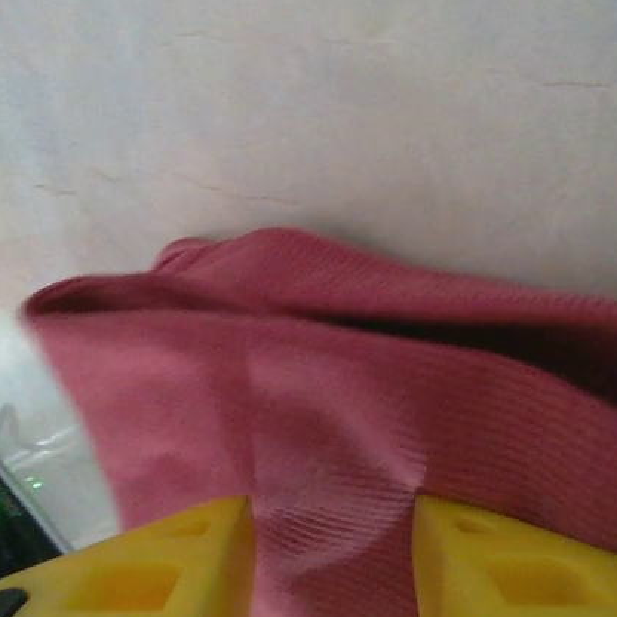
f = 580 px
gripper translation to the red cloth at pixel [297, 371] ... 6 mm left, then 22 mm up, then 11 mm forward
